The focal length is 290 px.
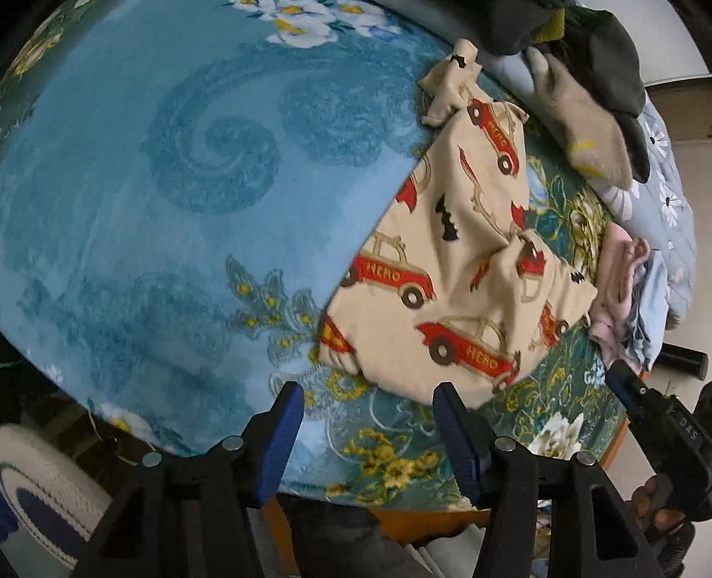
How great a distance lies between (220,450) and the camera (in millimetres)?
69

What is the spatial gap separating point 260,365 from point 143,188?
0.581 ft

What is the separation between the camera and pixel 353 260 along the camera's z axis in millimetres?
241

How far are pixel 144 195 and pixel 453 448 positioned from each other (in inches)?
10.32

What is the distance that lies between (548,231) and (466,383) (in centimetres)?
25.7

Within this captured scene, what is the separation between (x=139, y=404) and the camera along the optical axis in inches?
6.94

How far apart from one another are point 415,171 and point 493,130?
11.2 cm

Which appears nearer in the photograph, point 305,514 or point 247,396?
point 247,396

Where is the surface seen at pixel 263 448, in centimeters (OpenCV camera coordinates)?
(-2.8, 4.6, 7.3)

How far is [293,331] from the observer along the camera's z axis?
22.4cm

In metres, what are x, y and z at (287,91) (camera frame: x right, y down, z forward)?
(-0.063, -0.180, 0.214)

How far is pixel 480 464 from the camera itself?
6.5 cm

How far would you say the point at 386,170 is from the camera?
0.817 ft

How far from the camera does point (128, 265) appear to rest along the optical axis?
0.584ft

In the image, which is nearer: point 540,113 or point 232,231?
point 232,231

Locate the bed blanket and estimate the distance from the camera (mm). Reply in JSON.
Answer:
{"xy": [163, 206], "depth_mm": 188}

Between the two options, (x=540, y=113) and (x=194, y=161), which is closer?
(x=194, y=161)

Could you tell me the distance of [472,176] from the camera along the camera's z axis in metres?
0.250
